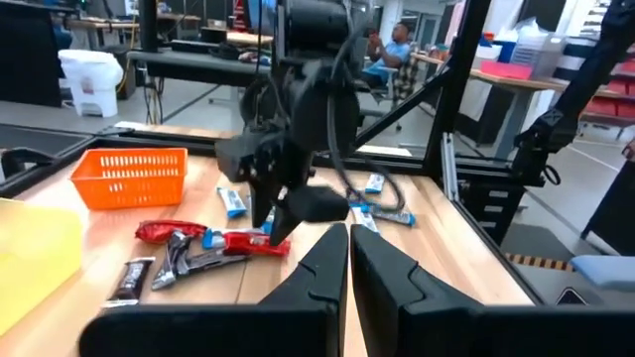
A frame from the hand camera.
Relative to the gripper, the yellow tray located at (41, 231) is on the left.
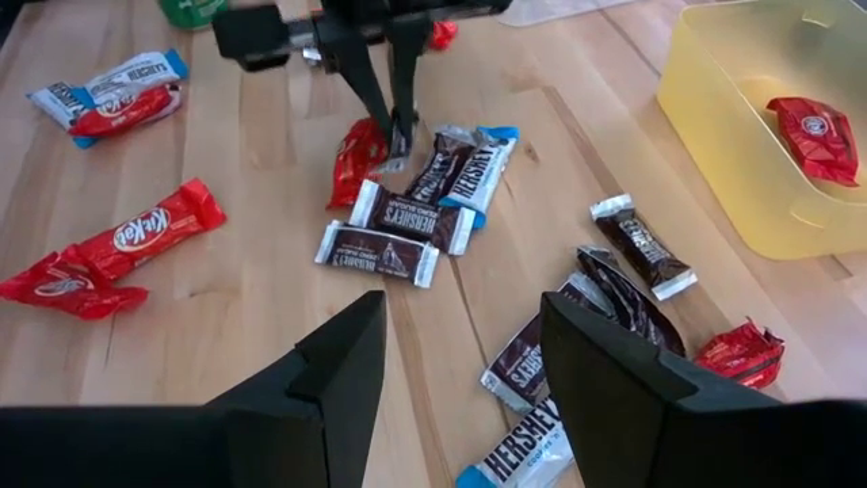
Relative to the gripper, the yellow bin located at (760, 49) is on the right.
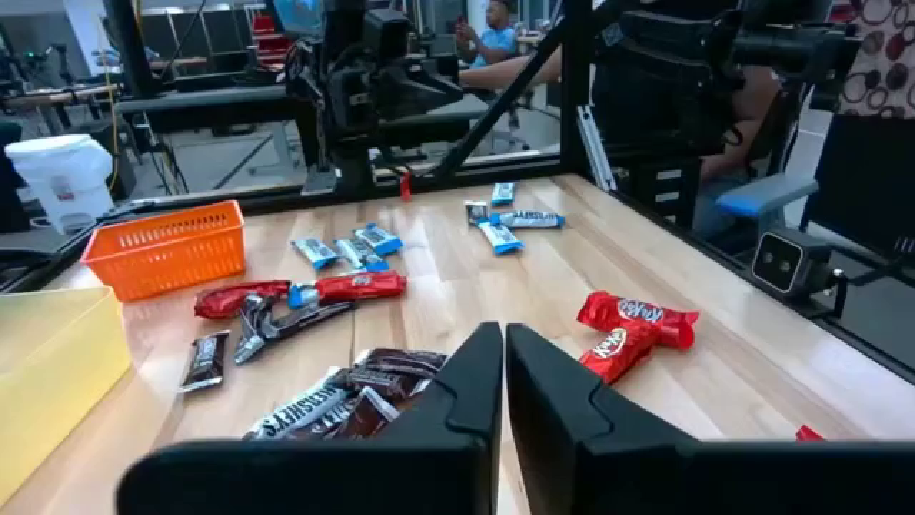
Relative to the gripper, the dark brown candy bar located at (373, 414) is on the left.
